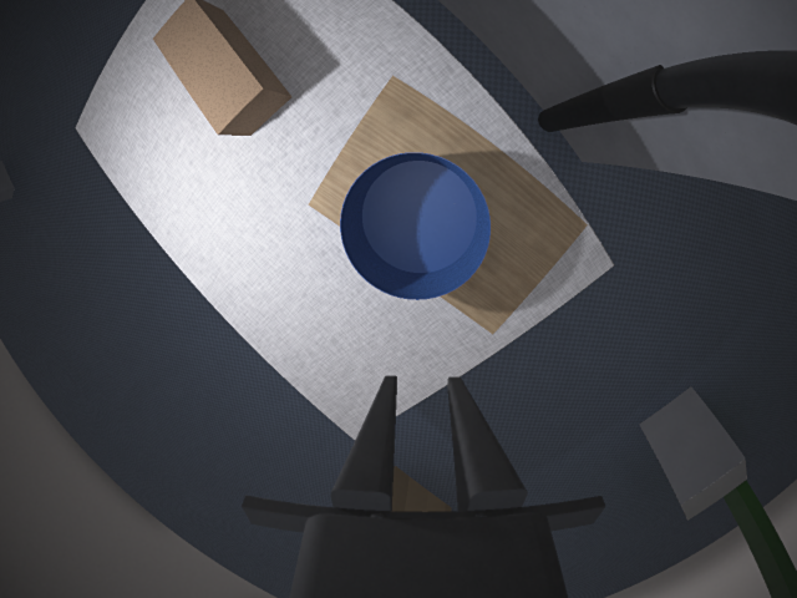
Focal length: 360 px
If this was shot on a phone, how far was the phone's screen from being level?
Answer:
About 24°
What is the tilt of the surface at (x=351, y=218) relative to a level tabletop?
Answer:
About 82°
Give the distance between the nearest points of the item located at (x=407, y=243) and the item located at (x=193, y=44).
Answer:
About 19.5 cm
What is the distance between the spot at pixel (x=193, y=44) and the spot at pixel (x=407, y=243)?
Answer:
About 49.6 cm
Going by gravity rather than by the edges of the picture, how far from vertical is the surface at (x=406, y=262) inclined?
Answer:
About 90°
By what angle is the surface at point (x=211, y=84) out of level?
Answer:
About 0°
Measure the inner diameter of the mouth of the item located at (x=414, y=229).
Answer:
About 21.0 cm
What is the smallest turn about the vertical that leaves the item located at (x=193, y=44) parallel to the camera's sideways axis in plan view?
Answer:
About 54°
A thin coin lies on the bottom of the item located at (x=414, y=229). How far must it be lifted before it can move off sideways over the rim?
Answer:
About 8.9 cm
